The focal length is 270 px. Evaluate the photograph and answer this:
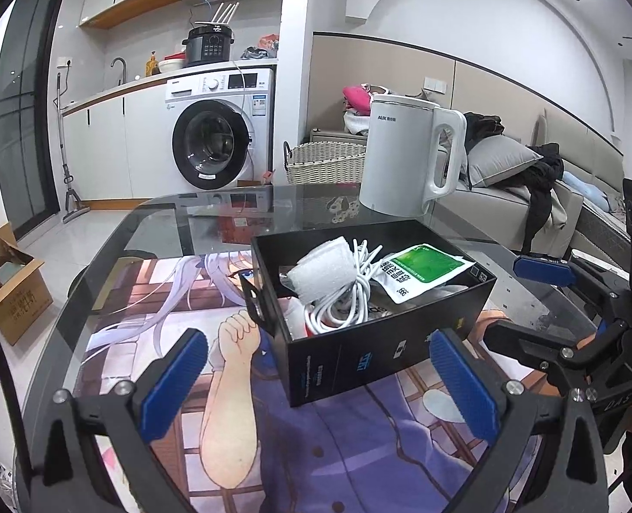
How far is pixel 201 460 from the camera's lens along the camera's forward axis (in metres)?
0.122

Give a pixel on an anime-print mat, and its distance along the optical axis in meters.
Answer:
(277, 441), 0.143 meters

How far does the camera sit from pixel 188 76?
1066mm

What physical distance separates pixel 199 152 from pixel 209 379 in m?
1.456

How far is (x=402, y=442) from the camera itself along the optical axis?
14.2 centimetres

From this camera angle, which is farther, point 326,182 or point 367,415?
point 326,182

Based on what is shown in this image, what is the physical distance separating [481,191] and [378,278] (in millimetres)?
1282

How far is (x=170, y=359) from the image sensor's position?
81 mm

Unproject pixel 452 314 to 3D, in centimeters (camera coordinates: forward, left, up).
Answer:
(17.9, -10.3, -4.4)

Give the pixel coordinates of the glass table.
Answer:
(170, 224)

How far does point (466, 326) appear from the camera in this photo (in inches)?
8.04

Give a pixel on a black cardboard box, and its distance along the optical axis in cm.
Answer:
(364, 359), 16.3 cm

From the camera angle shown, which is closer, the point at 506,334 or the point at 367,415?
the point at 506,334

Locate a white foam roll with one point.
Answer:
(321, 268)

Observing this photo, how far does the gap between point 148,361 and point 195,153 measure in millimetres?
1410

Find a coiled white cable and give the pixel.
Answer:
(347, 307)

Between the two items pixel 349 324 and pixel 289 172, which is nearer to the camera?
pixel 349 324

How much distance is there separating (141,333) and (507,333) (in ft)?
0.934

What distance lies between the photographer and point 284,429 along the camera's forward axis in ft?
0.498

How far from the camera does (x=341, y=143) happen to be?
1.376m

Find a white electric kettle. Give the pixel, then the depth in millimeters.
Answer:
(403, 160), 438 millimeters

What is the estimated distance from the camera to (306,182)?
1116 mm

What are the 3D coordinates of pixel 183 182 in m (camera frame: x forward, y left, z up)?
(1.428, 0.805, 0.446)
